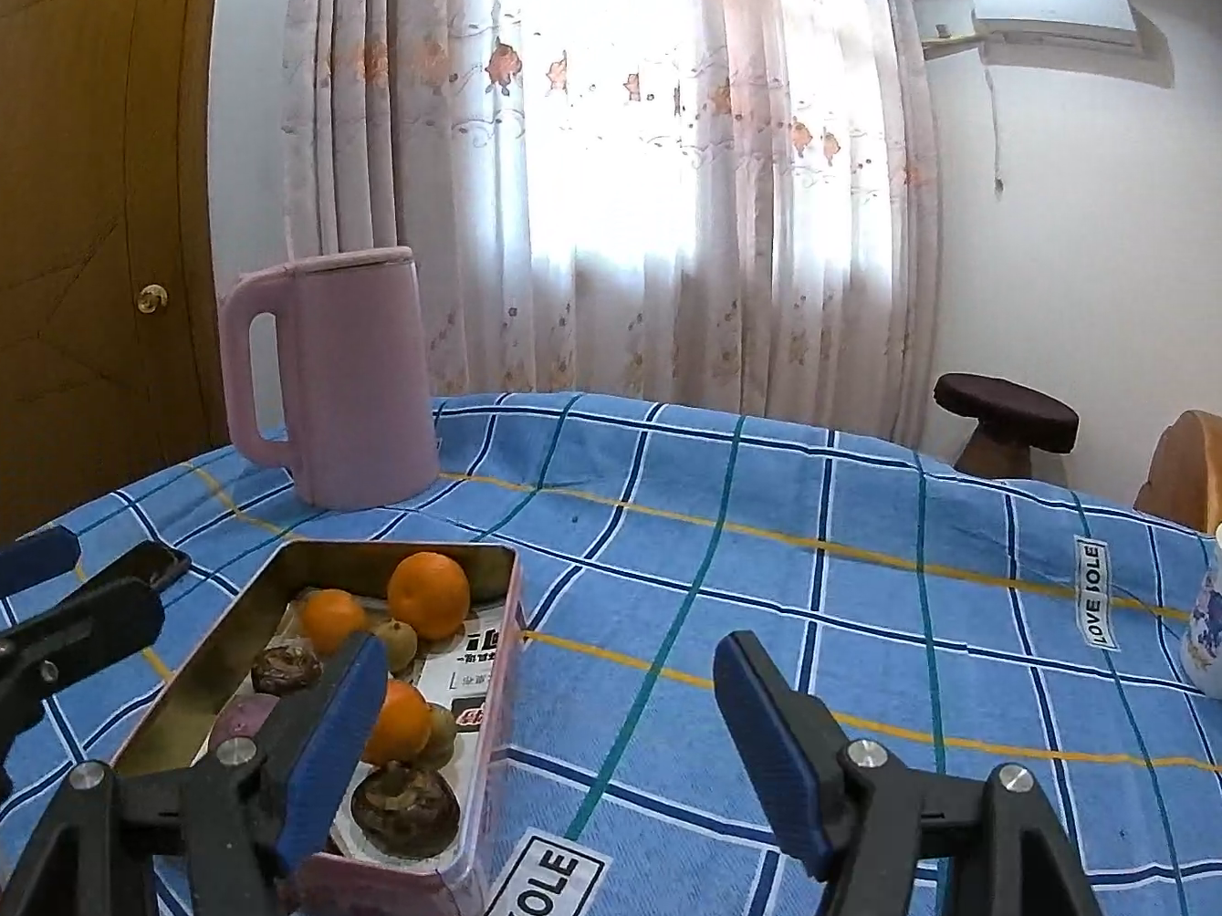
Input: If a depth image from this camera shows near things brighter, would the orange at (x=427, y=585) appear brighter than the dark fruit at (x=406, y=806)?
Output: no
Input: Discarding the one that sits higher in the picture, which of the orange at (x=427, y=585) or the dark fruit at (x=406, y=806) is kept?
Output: the dark fruit
